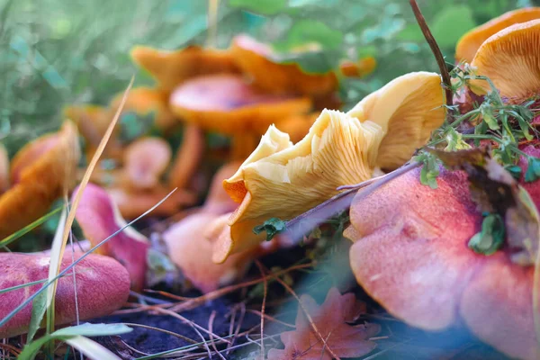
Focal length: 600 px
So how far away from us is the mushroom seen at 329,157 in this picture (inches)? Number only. 8.7
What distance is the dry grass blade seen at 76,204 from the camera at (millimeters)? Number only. 229
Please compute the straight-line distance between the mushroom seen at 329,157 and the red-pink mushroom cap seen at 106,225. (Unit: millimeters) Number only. 112
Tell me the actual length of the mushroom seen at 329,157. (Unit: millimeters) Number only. 104
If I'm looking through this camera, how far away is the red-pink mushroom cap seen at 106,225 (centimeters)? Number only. 27.0
